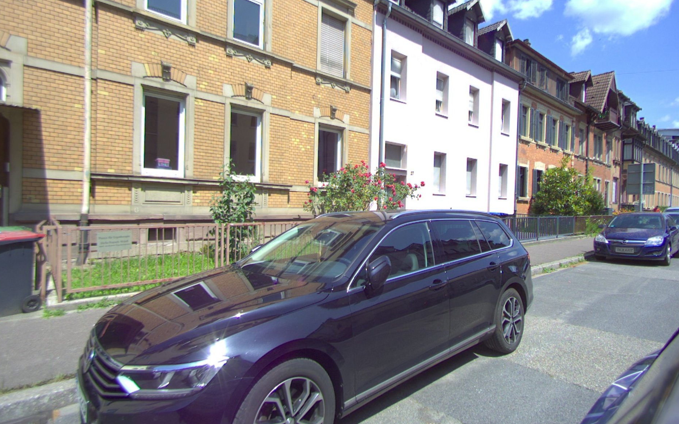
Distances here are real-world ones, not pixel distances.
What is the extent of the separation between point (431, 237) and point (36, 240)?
182 inches

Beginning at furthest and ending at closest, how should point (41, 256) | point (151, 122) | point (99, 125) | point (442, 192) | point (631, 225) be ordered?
point (442, 192), point (151, 122), point (631, 225), point (99, 125), point (41, 256)

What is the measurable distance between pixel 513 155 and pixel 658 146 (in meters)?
36.7

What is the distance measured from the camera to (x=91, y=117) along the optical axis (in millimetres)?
7014

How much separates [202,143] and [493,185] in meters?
13.7

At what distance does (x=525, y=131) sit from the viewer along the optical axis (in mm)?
20202

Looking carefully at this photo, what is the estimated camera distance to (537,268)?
8.64 meters

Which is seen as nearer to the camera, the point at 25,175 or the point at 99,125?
the point at 25,175

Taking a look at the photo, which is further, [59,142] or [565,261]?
[565,261]

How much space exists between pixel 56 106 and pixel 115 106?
0.97 m

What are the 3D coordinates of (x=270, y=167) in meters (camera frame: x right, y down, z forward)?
(-1.84, -1.14, 9.58)

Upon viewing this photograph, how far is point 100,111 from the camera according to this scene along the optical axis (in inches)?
279

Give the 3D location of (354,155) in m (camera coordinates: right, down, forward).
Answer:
(0.48, -1.76, 11.68)

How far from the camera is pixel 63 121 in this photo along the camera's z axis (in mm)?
6805

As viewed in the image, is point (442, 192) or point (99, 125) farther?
point (442, 192)

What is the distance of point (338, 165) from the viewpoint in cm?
1154

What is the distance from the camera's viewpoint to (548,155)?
71.4 feet

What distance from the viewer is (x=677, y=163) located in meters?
49.6

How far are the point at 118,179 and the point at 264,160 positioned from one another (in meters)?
3.41

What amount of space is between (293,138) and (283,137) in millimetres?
400

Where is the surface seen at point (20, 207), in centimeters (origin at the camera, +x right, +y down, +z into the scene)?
(-579, -7, 646)

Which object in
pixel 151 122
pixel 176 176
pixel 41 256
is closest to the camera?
pixel 41 256

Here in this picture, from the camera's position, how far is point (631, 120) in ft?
114
